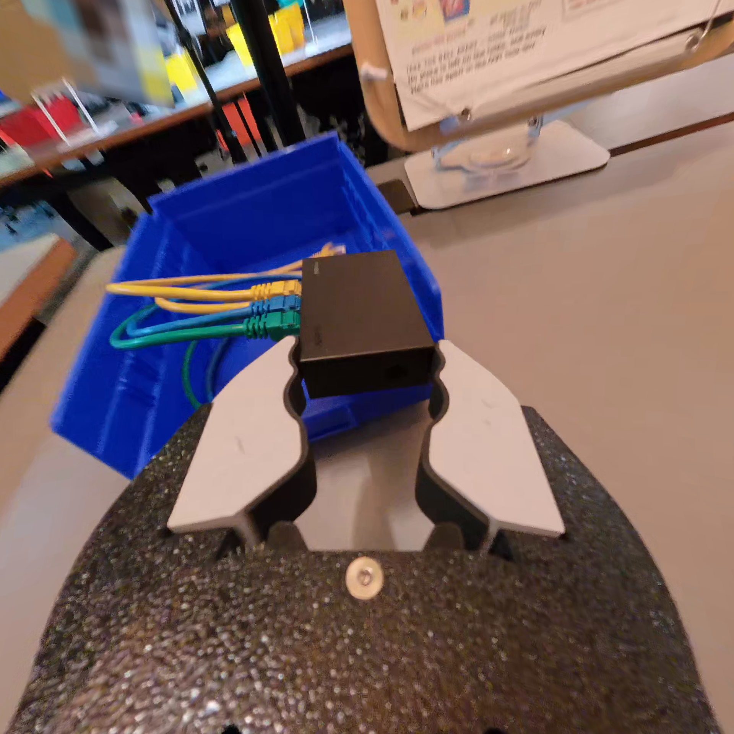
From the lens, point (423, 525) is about 7.3 in away.
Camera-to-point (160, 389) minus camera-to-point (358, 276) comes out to 3.2 in.
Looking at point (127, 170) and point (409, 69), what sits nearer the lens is point (409, 69).
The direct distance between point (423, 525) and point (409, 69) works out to 13.7 in.
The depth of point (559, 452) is 3.0 in.
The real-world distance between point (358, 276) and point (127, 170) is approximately 76.4 in.
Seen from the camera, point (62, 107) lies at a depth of 50.1 in.
